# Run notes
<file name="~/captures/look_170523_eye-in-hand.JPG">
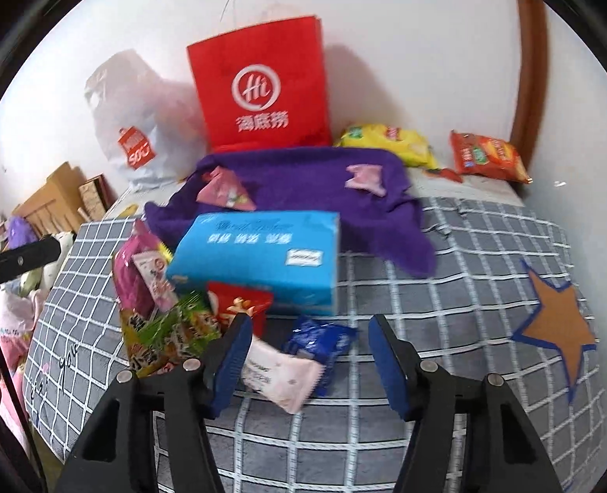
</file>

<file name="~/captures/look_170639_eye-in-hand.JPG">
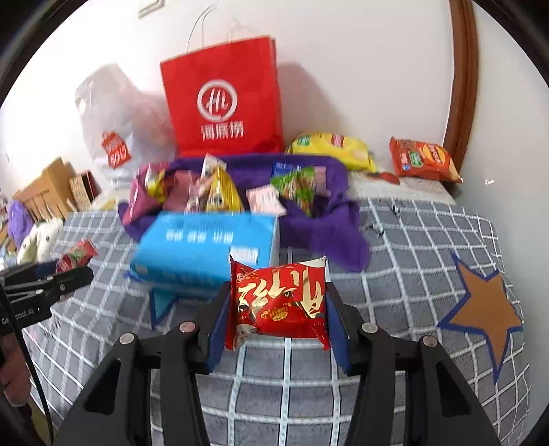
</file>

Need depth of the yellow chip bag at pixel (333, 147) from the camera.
40.3 centimetres.
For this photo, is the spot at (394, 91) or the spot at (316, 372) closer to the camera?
The spot at (316, 372).
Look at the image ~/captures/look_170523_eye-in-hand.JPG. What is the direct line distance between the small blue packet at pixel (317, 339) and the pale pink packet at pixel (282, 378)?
4.6 centimetres.
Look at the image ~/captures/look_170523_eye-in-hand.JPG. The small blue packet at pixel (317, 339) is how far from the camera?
18.1 centimetres.
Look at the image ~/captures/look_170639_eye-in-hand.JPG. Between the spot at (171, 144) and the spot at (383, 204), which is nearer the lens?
The spot at (383, 204).
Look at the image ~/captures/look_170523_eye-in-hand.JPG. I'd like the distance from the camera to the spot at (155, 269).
21.0 centimetres.
